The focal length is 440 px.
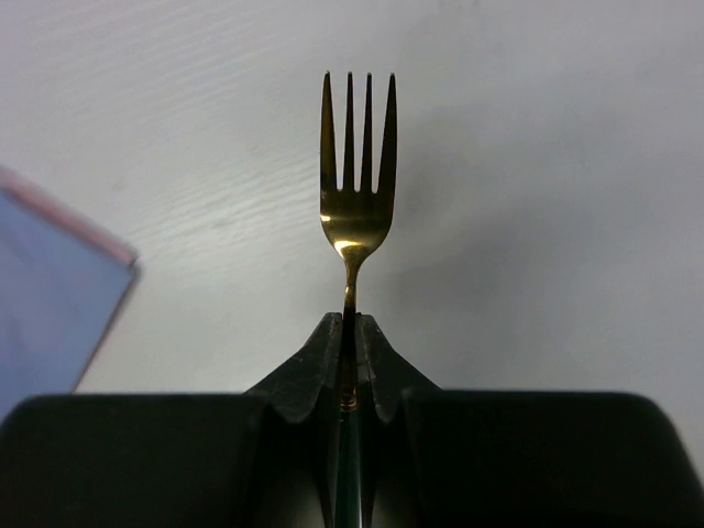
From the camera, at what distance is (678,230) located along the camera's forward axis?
0.197 m

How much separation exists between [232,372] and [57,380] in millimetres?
92

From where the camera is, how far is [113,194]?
207mm

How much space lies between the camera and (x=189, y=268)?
0.210 metres

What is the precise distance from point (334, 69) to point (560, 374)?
0.178 m

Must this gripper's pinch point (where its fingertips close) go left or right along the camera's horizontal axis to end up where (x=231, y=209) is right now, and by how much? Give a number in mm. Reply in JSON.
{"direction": "left", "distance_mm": 55}

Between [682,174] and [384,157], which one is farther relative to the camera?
[682,174]

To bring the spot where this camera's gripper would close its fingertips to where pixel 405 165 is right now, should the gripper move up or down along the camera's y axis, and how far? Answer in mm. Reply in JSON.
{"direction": "up", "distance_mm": 65}

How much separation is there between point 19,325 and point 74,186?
0.252 ft

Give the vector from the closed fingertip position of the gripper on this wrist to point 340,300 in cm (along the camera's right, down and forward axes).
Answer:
(-0.4, -0.2, 5.9)

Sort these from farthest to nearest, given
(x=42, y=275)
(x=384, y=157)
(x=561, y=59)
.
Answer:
(x=42, y=275), (x=561, y=59), (x=384, y=157)

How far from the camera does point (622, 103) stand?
192 mm

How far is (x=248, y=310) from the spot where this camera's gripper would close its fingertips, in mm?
79

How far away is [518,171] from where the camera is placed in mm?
197

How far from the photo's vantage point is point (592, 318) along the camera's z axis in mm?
203

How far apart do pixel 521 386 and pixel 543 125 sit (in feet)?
0.402

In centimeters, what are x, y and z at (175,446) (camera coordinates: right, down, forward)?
(-1.3, 1.4, 3.2)

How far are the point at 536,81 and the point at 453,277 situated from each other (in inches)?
3.75

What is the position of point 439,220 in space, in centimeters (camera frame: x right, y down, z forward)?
(4.2, -1.9, 20.2)

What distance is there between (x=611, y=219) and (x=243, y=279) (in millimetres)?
174

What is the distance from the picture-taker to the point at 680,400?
0.206 metres

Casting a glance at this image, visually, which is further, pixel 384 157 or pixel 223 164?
pixel 223 164

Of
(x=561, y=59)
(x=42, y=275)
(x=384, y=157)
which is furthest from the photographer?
(x=42, y=275)

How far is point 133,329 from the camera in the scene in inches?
8.48

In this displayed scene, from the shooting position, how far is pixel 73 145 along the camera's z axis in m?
0.206

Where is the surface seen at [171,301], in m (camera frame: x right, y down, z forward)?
(-0.087, 0.019, 0.213)
